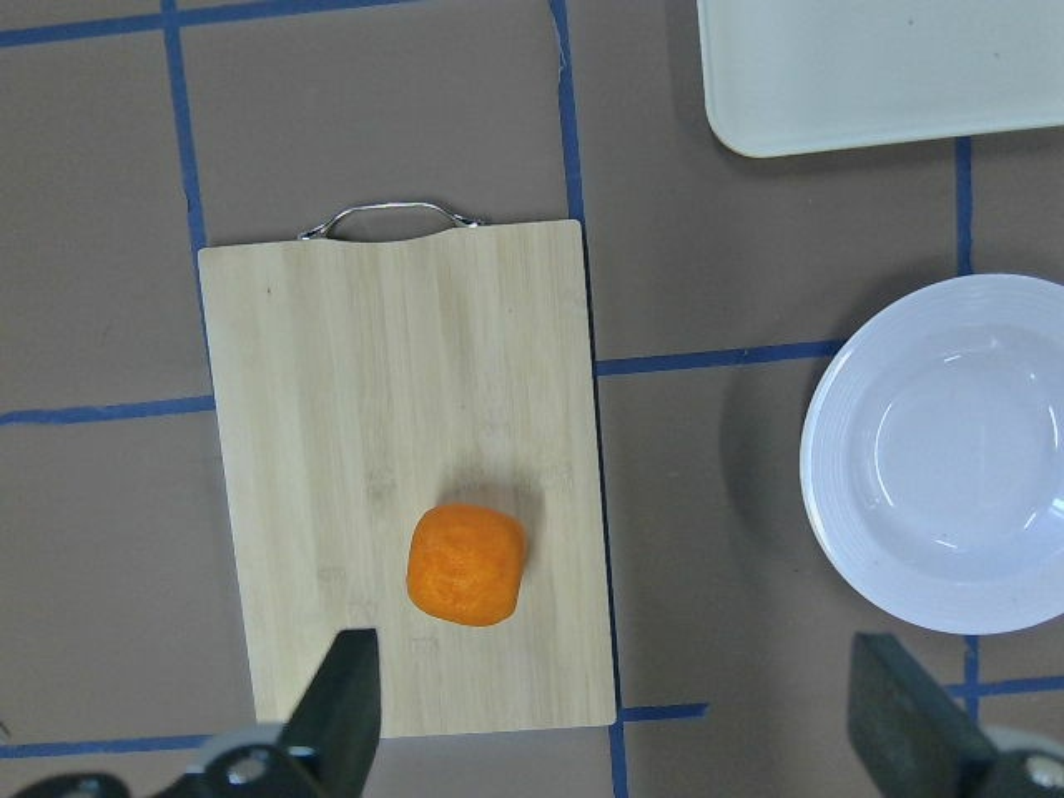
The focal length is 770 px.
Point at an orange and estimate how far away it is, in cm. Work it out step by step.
Location: (467, 567)
Edges: (454, 624), (478, 506)
Size in the image = √((478 - 454)² + (624 - 506)²) = 120 px
Physical size ≈ 6.5 cm
Depth = focal length · physical size / size in the image = 770 · 6.5 / 120 = 41.7 cm
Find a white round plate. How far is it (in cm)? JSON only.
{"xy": [940, 454], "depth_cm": 43.7}
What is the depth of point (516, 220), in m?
0.448
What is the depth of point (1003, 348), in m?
0.419
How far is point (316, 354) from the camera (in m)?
0.432
